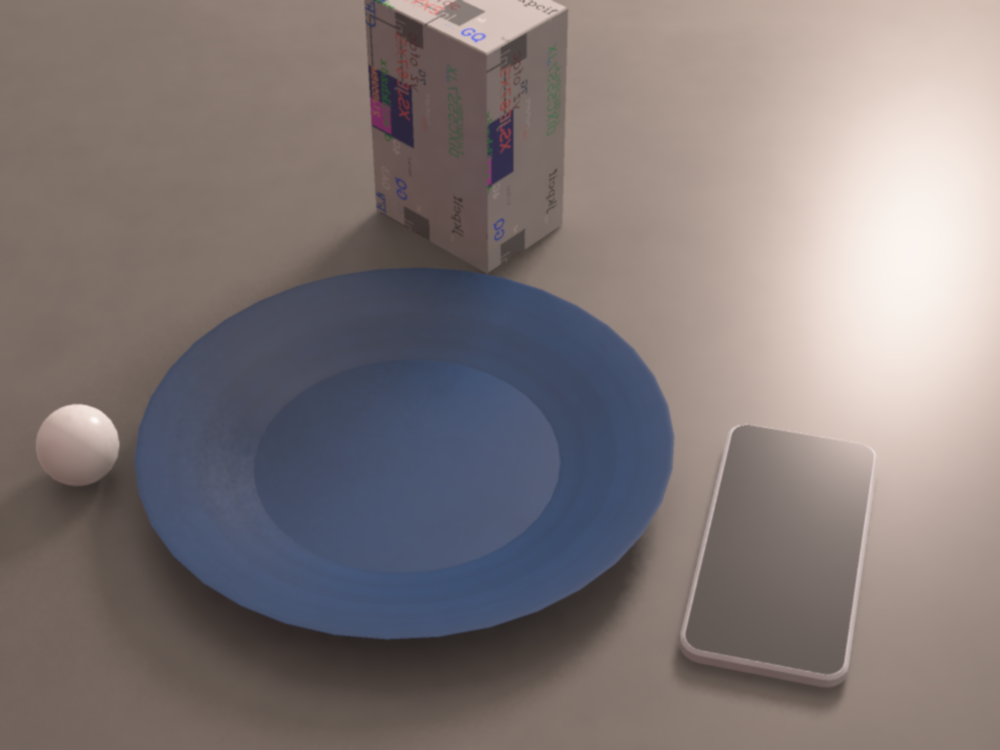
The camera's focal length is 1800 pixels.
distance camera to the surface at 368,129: 44.5 in
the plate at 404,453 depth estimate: 35.6 in
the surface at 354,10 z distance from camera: 48.9 in
